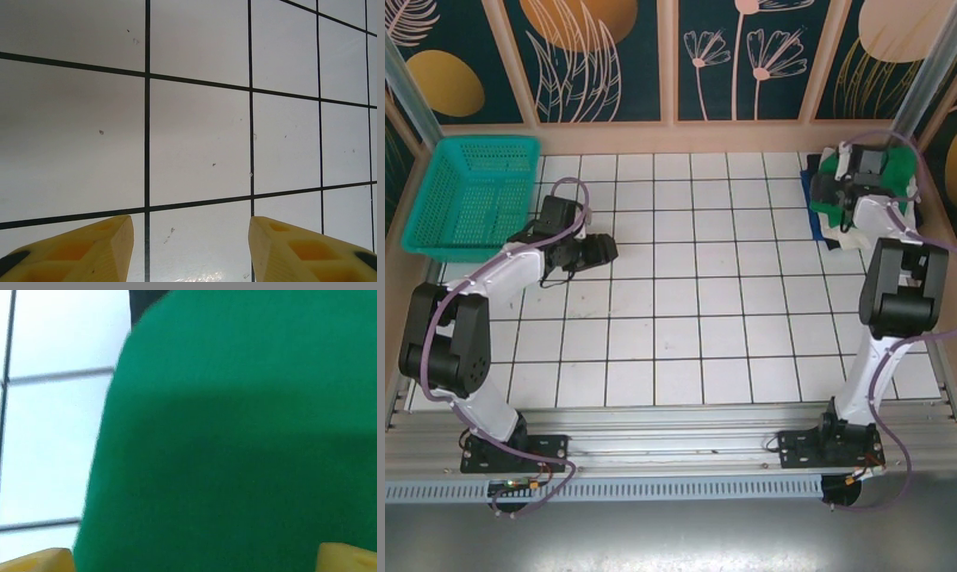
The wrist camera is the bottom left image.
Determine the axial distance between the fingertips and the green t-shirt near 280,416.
5.3 cm.
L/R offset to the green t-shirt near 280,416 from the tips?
Right: 3.2 cm.
